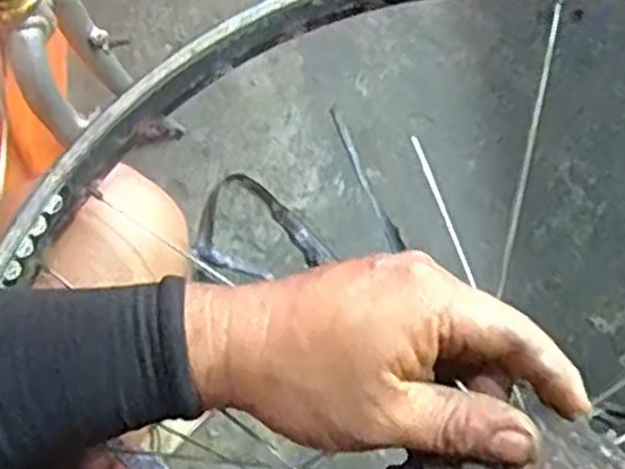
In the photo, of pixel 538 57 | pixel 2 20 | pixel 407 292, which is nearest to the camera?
pixel 407 292

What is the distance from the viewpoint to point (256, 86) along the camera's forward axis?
104.4 centimetres

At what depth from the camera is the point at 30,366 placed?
358 mm

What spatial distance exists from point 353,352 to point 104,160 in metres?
0.179

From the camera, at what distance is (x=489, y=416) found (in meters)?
0.340

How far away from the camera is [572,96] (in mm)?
1093

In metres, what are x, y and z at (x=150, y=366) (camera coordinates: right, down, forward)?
(-0.071, 0.057, 0.361)

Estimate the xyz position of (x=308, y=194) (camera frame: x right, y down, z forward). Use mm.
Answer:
(-6, -51, 1039)

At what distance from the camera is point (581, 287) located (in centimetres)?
103.6

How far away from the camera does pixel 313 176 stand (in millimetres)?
1043

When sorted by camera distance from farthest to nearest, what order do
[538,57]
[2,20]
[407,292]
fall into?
[538,57] > [2,20] > [407,292]

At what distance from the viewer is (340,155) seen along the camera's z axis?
1053 mm

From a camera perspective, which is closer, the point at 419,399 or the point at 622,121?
the point at 419,399

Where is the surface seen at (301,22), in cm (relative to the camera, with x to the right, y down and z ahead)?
(-0.6, -11.3, 43.4)

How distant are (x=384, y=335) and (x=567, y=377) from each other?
0.259ft

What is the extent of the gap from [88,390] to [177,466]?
0.571 m

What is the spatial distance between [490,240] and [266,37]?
0.652m

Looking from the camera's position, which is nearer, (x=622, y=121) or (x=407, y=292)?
(x=407, y=292)

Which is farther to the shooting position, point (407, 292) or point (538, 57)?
point (538, 57)

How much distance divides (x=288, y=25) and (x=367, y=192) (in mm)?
627

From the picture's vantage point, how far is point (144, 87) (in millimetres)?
427

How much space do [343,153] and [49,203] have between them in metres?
0.662

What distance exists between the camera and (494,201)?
1053mm
